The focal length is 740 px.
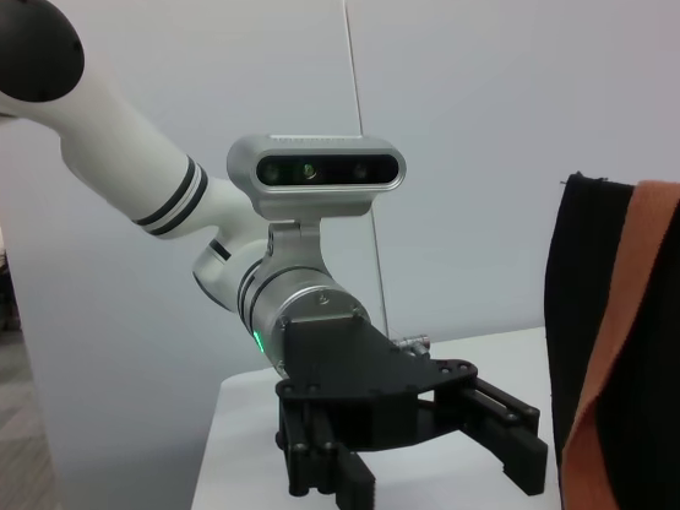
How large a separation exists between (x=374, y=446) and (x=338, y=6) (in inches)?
23.17

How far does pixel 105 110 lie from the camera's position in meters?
0.492

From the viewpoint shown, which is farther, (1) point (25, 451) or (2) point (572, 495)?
(1) point (25, 451)

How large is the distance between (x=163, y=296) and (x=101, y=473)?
0.223m

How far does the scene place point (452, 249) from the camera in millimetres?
853

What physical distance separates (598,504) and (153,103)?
0.634 m

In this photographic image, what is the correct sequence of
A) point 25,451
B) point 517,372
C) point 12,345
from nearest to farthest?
point 517,372, point 25,451, point 12,345

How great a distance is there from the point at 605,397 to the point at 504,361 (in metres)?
0.461

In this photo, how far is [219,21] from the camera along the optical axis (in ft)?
2.603

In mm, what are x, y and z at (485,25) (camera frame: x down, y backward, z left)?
(-251, -818, -159)

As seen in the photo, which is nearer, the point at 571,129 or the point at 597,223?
the point at 597,223

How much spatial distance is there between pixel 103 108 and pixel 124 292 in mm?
378

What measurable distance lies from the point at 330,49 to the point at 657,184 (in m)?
0.566

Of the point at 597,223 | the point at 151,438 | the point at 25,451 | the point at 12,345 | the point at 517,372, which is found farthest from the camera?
the point at 12,345

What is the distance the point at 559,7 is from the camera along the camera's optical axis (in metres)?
0.822

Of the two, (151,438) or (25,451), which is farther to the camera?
(25,451)

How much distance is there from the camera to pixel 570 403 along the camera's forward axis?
0.344 meters

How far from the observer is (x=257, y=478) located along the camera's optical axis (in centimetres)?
59.9

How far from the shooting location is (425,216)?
844 mm

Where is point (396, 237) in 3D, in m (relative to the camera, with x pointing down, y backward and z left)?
(-0.020, -0.844, -0.064)

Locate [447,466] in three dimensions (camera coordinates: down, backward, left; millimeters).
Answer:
(165, -576, -84)

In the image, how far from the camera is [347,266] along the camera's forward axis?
847 millimetres

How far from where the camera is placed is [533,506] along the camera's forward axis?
502 mm
